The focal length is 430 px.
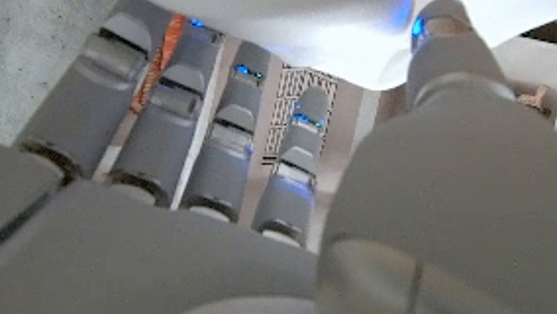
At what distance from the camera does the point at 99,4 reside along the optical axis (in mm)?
634

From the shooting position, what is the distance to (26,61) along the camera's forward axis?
531mm

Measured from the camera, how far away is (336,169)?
0.467 m

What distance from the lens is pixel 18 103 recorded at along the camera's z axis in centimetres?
54.1
